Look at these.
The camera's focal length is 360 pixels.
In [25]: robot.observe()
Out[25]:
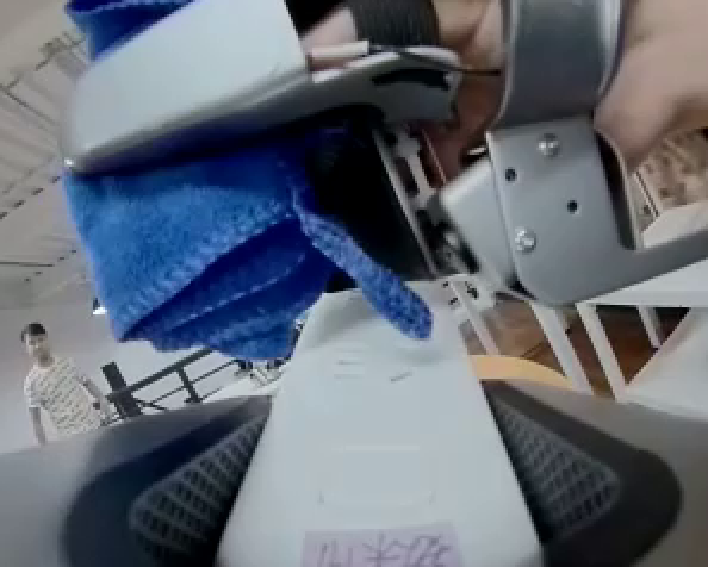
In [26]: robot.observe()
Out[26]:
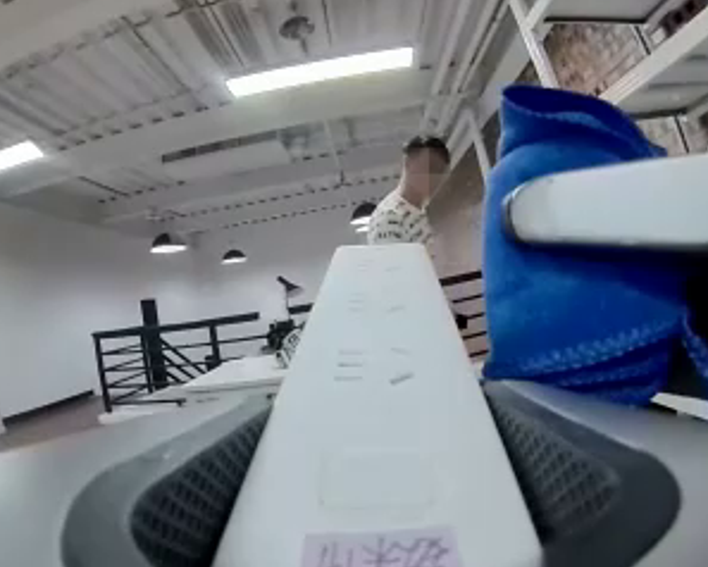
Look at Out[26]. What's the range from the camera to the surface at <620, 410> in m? Approximately 0.073 m.
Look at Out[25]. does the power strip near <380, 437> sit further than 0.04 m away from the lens yes
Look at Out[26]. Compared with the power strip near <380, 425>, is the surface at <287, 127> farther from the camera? yes
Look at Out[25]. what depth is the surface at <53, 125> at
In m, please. It's about 2.012 m away.
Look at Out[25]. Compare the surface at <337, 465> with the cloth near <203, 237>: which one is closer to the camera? the surface at <337, 465>
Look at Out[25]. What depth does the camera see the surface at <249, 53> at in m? 0.070 m or so.
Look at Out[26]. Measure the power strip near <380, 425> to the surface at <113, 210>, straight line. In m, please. approx 5.376 m
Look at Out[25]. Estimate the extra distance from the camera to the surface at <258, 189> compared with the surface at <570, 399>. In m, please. Roughly 0.031 m farther from the camera.
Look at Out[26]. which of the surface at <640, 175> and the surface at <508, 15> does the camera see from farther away the surface at <508, 15>
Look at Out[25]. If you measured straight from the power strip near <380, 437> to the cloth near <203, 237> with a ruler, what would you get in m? About 0.065 m, straight-line.
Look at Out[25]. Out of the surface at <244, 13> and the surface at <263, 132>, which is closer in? The surface at <244, 13> is closer.
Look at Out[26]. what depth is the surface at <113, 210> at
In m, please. I'd say 4.271 m.
